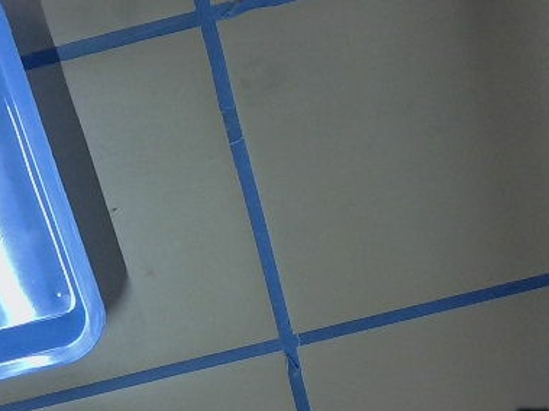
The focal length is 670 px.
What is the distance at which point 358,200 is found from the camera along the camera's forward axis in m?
0.469

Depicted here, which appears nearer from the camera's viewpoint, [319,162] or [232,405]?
[319,162]

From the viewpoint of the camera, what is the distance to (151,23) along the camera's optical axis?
42.5 cm

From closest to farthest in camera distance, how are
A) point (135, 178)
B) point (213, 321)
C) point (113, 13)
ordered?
point (113, 13) < point (135, 178) < point (213, 321)

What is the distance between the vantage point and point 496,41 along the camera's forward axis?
0.443 metres

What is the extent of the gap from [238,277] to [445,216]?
0.498 feet

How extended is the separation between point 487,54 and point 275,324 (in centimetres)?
23.7

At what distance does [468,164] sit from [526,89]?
0.062 meters

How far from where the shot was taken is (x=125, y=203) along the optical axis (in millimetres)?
458

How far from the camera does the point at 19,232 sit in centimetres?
45.9

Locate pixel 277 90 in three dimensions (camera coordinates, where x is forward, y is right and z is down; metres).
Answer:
(0.443, 0.002, -0.076)

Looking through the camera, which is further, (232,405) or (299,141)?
(232,405)

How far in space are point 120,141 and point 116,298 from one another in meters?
0.115

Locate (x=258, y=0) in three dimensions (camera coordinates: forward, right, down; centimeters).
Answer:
(42.5, -1.0, -13.0)

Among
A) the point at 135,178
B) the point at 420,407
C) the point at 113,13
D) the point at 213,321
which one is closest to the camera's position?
the point at 113,13

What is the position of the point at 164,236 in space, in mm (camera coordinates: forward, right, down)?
(467, -77, 22)

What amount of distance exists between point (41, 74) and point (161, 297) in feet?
0.569

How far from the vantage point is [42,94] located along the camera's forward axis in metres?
0.433

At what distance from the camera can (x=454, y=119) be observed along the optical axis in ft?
1.498

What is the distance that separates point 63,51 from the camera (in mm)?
426

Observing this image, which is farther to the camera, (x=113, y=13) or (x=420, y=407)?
(x=420, y=407)

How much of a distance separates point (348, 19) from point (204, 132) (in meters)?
0.119

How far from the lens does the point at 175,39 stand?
0.428 meters
